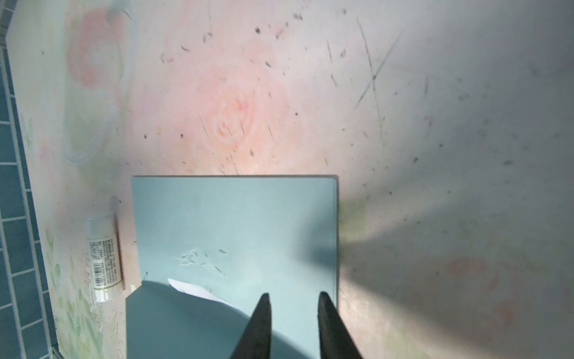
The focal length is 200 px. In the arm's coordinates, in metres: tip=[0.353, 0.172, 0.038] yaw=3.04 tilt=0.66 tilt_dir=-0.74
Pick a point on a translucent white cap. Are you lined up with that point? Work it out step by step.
Translucent white cap: at (106, 294)
Spot straight below the gripper: (313, 278)
Offset right in the picture ≈ -0.255 m
Offset up in the picture ≈ -0.079 m
Picture right, in the arm's axes = (cos(yaw), sin(yaw)) = (cos(3.04), sin(3.04)) = (-0.995, 0.101)
Picture up, in the arm's axes = (-sin(yaw), cos(yaw)) = (-0.101, -0.995)
Move = offset right · picture right + offset up · picture up = -0.255 · (-0.995, 0.101) + (-0.079) · (-0.101, -0.995) = (0.262, 0.053) m
Goal = tip + move = (0.353, 0.172) + (0.262, 0.053) = (0.615, 0.225) m
Distance to move = √(0.262² + 0.053²) = 0.267 m
Lined up (within 0.02 m)? 0.267 ≥ 0.02, so no
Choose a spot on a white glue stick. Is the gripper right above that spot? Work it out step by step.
White glue stick: at (100, 225)
Spot straight below the gripper: (313, 278)
Offset right in the picture ≈ -0.256 m
Offset up in the picture ≈ -0.001 m
Picture right, in the arm's axes = (cos(yaw), sin(yaw)) = (cos(3.04), sin(3.04)) = (-0.995, 0.101)
Picture up, in the arm's axes = (-sin(yaw), cos(yaw)) = (-0.101, -0.995)
Move = offset right · picture right + offset up · picture up = -0.256 · (-0.995, 0.101) + (-0.001) · (-0.101, -0.995) = (0.255, -0.025) m
Goal = tip + move = (0.353, 0.172) + (0.255, -0.025) = (0.608, 0.147) m
Distance to move = √(0.255² + (-0.025)²) = 0.256 m
Lined up (within 0.02 m)? 0.256 ≥ 0.02, so no
